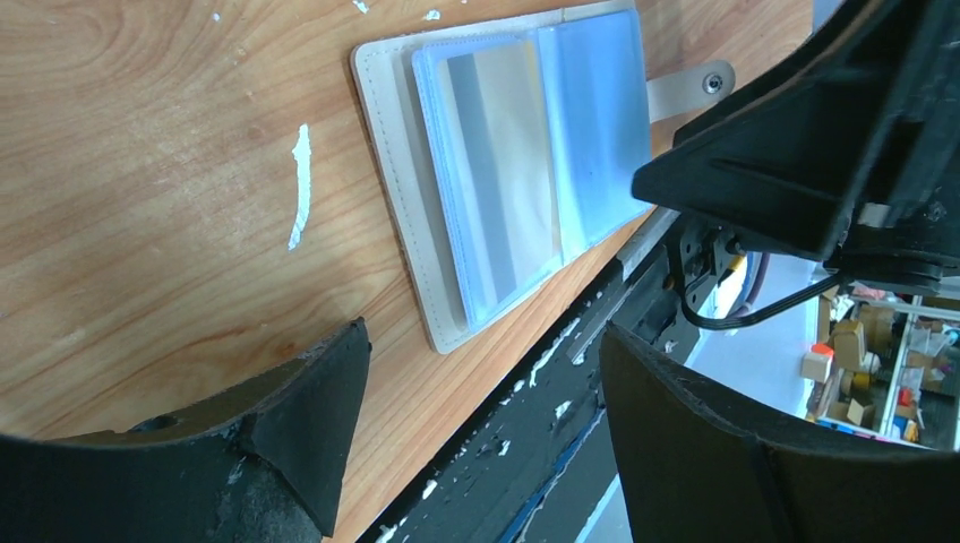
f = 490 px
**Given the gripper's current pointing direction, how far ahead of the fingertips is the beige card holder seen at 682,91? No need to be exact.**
16 cm.

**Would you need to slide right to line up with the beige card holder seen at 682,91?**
Yes.

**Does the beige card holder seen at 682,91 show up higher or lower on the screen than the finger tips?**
Higher.

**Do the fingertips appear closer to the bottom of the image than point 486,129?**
Yes.

